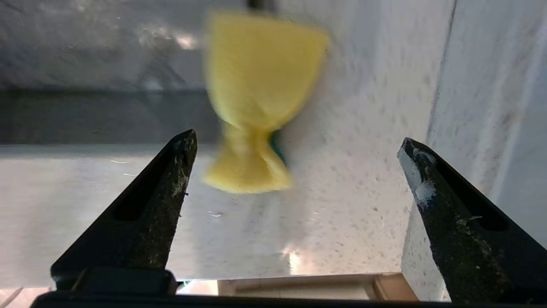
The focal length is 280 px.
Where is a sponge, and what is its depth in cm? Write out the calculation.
Pixel: (266, 50)
Edges: (254, 192), (269, 17)
Apparent span = sqrt((269 - 254)^2 + (192 - 17)^2) = 176 px
True span ≈ 9.1 cm
Depth = focal length * true span / apparent span = 280 * 9.1 / 176 = 14.5 cm
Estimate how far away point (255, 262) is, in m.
0.191
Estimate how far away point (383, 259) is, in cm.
19.8
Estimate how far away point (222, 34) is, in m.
0.134
